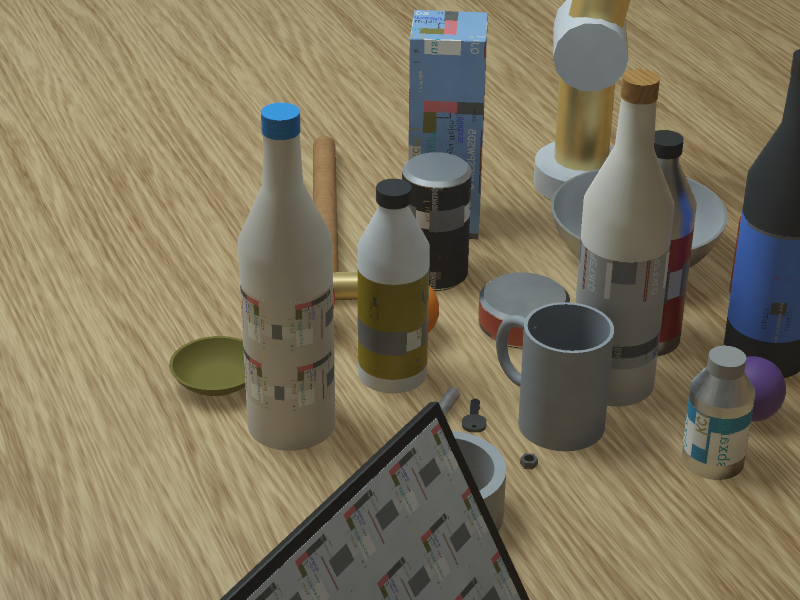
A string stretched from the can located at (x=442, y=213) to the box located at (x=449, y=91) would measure 13 cm.
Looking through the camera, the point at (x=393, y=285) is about 140 cm away.
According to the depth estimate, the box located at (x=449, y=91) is 159 cm from the camera.
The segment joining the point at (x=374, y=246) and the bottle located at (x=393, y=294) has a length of 5 cm.
